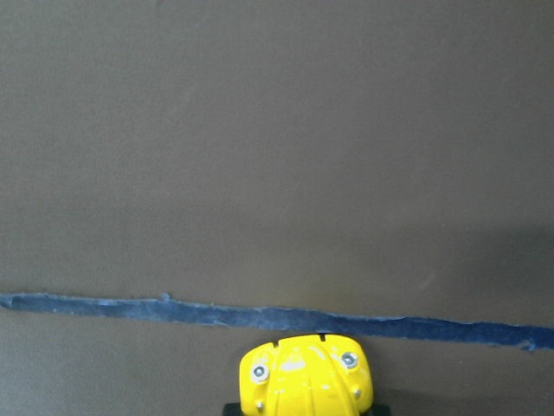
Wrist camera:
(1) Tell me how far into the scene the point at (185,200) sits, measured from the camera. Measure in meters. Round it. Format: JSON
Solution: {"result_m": 0.14}
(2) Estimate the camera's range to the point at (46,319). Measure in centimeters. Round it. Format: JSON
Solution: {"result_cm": 15}
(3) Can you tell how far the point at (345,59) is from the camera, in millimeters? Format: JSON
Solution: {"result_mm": 129}
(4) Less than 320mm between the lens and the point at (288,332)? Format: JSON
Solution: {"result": true}
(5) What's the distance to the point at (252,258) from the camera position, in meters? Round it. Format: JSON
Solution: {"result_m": 0.15}
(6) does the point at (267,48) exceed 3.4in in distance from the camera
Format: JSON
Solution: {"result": true}
